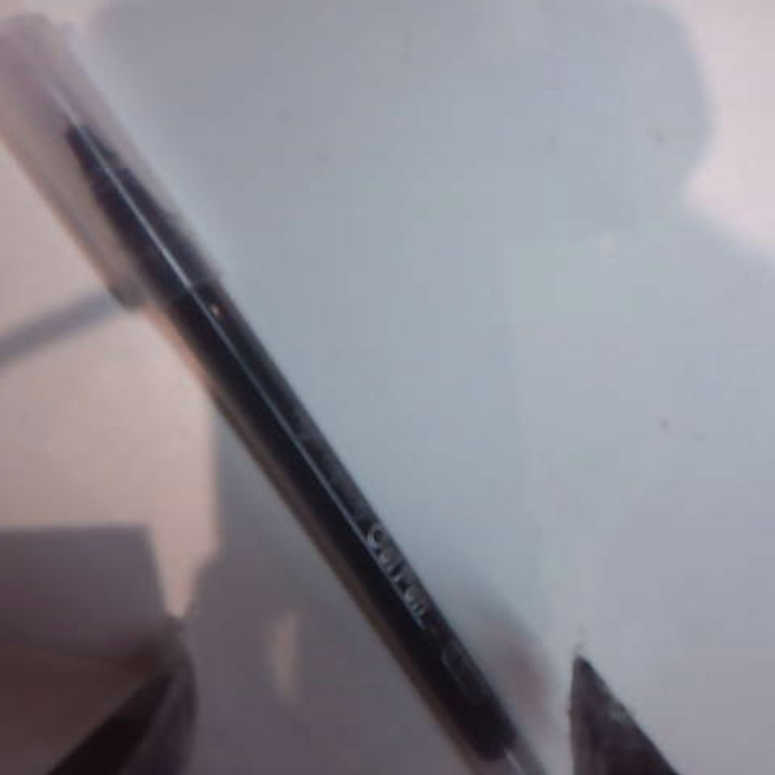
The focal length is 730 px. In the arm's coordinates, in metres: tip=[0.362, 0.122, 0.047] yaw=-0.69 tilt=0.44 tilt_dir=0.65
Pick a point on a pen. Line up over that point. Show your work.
Pen: pixel (63, 133)
Spot straight below the gripper: (379, 634)
Gap right in the picture ≈ -0.041 m
Gap up in the picture ≈ 0.069 m
Picture right, in the arm's axes = (cos(yaw), sin(yaw)) = (cos(-0.69), sin(-0.69)) = (0.771, -0.637)
Picture up, in the arm's axes = (-sin(yaw), cos(yaw)) = (0.637, 0.771)
Move = gap right × picture right + gap up × picture up = -0.041 × (0.771, -0.637) + 0.069 × (0.637, 0.771) = (0.012, 0.079) m
Target = tip + move = (0.362, 0.122) + (0.012, 0.079) = (0.374, 0.201) m
Length of the move = √(0.012² + 0.079²) = 0.080 m
Lined up already (within 0.02 m)? 0.080 ≥ 0.02, so no
